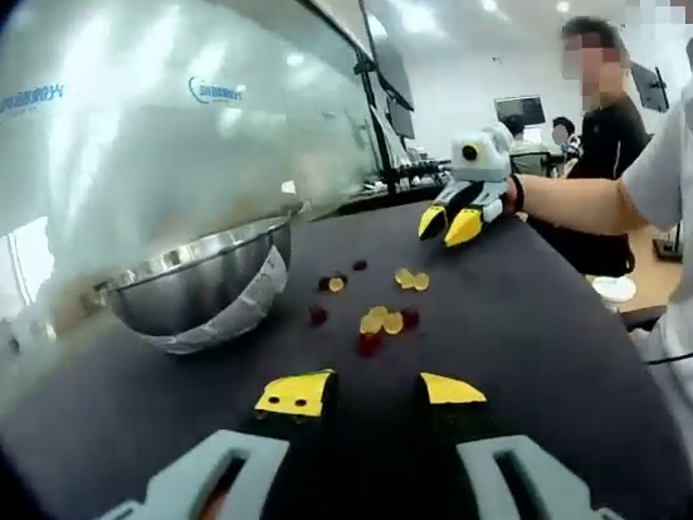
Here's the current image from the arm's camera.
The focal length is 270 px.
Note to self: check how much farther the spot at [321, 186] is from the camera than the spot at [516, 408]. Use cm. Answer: Something like 132.1 centimetres.
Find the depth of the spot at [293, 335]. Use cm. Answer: Looks like 21.0 centimetres.
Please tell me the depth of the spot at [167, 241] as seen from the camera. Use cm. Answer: I'd say 56.7 centimetres.
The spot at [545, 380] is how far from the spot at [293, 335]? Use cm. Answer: 18.2 centimetres or so.
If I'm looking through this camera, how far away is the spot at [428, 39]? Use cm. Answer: Depth: 263.6 centimetres.
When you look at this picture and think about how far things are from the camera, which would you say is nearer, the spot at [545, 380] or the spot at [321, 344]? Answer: Should be the spot at [545, 380].
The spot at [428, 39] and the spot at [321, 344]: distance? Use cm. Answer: My estimate is 414.5 centimetres.
